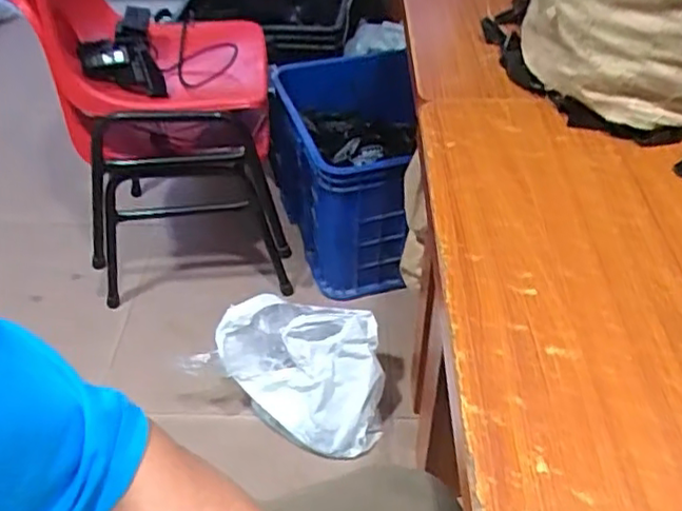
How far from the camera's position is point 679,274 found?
21.00 inches

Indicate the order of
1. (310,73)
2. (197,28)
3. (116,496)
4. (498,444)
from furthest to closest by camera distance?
(310,73)
(197,28)
(498,444)
(116,496)

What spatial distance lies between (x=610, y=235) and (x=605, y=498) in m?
0.249

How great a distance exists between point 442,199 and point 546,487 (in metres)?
0.277

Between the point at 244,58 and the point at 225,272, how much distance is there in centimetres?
43.4

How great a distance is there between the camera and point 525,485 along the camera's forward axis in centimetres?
39.0

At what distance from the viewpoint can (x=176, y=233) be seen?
4.521 feet

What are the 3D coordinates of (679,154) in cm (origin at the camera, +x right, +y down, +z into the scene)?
(31.9, -9.6, 65.4)

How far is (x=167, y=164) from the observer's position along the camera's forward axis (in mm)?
1109

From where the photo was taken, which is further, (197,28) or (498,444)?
(197,28)

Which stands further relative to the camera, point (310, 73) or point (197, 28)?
point (310, 73)

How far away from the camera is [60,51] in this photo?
1.030m

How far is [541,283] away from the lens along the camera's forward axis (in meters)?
0.518

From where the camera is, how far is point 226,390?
1.145m

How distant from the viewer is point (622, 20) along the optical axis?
2.021ft

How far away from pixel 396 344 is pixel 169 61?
645mm

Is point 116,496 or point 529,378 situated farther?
point 529,378

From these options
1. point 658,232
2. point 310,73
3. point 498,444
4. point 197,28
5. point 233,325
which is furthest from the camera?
point 310,73

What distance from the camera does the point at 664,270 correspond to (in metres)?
0.534

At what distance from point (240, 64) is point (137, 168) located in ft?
1.044

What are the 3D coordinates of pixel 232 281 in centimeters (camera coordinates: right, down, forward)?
(-22.3, 5.4, 138.2)

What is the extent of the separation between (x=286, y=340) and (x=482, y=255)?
1.865ft

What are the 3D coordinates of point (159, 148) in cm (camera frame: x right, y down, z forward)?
(-33.3, -19.7, 122.9)
